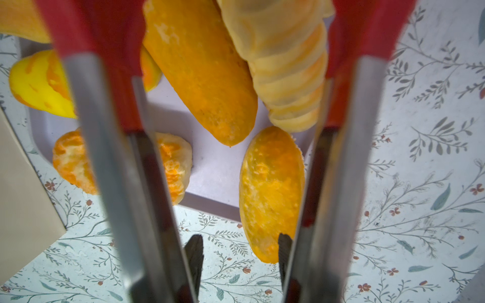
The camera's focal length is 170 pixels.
Is the long orange loaf located at (x=199, y=68) positioned less than 210 millimeters from the arm's fingertips? Yes or no?
Yes.
Which side of the fingers is the pale ridged pastry located at (x=288, y=66) on, and how far over, in mm? No need to be exact.
26 millimeters to the right.
What's the spacing between the jaw tips and the oval loaf located at (x=270, y=188), in mm? No need to be exact.
Approx. 51 millimeters.
How far does the camera sit from the pale ridged pastry located at (x=288, y=66), in mm? No need to be exact.
Approx. 86 millimeters.
In the hand cam, gripper up or down to aim squarely at the pale ridged pastry located at (x=288, y=66)?
Up.
